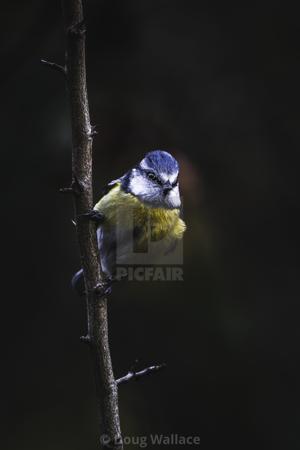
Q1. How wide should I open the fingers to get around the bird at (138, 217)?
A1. About 4.7 centimeters.

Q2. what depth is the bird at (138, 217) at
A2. Its depth is about 22.4 centimeters.

